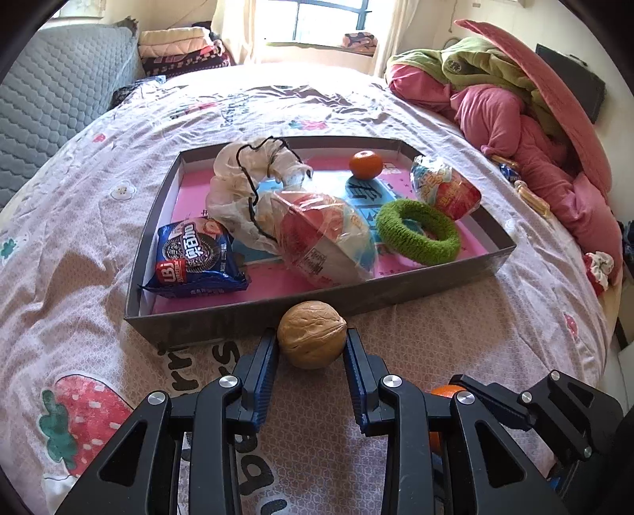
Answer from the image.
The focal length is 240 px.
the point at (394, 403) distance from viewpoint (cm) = 7.0
